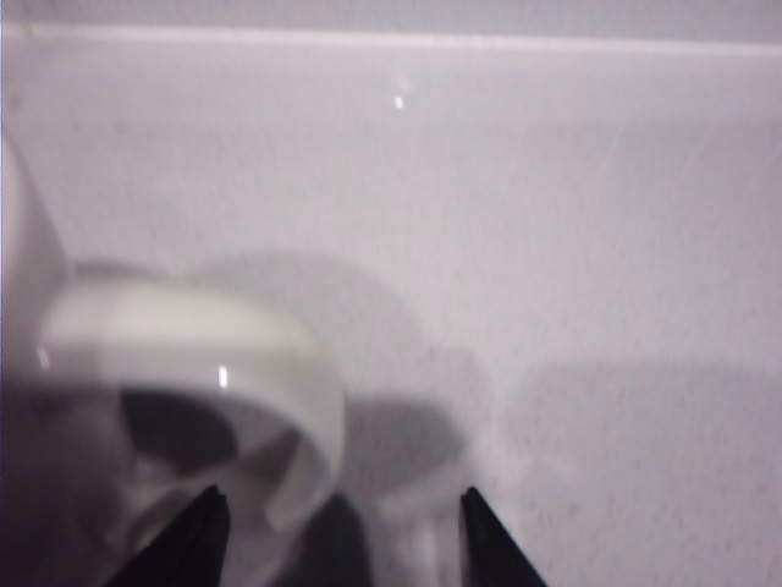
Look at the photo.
1. gripper-frame offset to the white mug handle, in centimetres?
Left: 3.0cm, up: 3.9cm, back: 0.3cm
